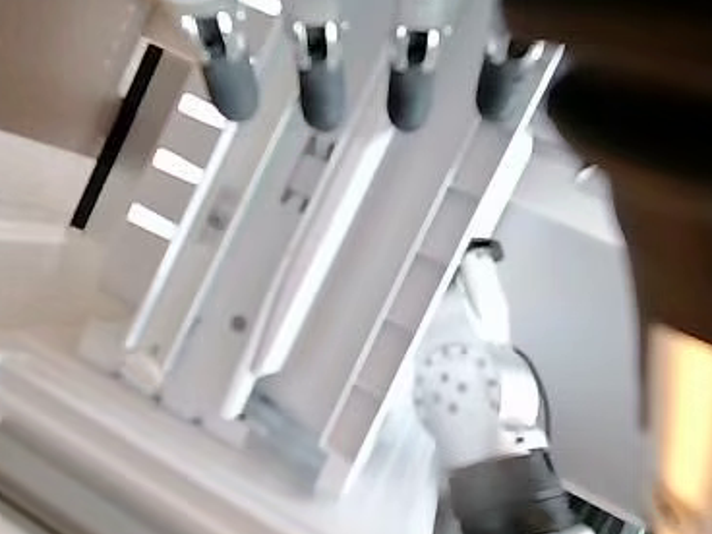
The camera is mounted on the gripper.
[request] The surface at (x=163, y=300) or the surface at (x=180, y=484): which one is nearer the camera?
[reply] surface at (x=180, y=484)
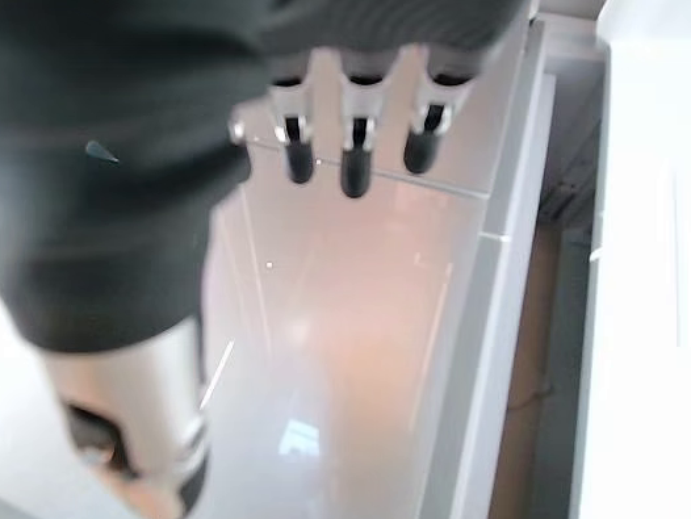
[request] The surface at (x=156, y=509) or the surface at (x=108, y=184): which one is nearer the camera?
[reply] surface at (x=108, y=184)
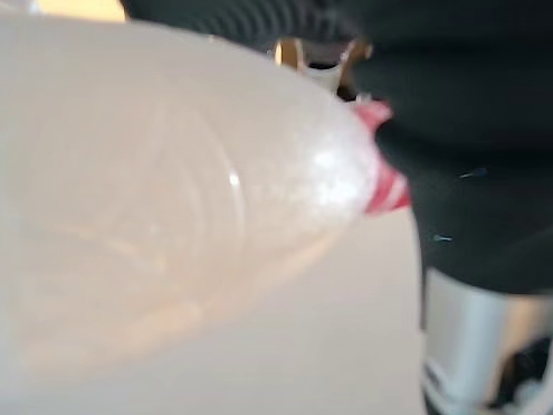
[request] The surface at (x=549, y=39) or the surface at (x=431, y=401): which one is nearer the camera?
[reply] surface at (x=549, y=39)
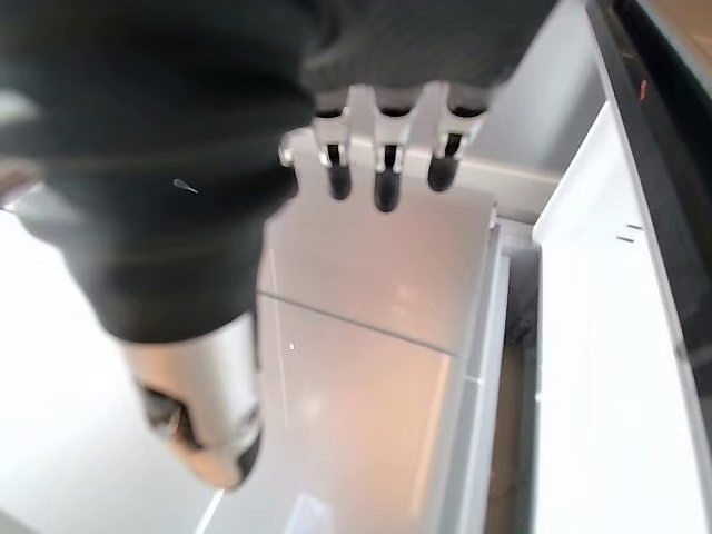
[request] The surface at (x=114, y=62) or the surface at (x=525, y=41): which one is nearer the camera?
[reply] surface at (x=114, y=62)
